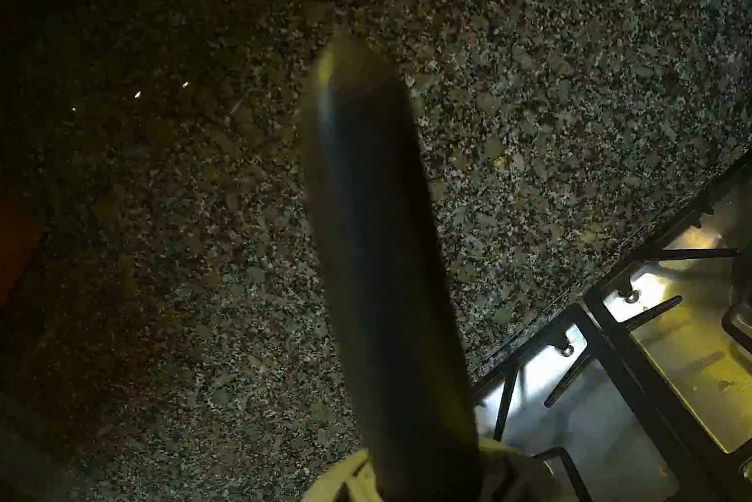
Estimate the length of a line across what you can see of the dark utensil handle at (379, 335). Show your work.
Physical size ≈ 2.1 cm
Opposite edges: (338, 344), (454, 320)
Size in pixels = √((454 - 338)² + (344 - 320)²) = 118 px
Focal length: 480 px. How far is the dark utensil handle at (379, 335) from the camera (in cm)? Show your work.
Depth = focal length · physical size / size in pixels = 480 · 2.1 / 118 = 8.5 cm
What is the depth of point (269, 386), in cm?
56.4
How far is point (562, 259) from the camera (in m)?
0.538
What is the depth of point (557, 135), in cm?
47.4
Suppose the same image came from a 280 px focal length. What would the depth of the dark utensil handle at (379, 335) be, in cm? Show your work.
Depth = focal length · physical size / size in pixels = 280 · 2.1 / 118 = 5.0 cm
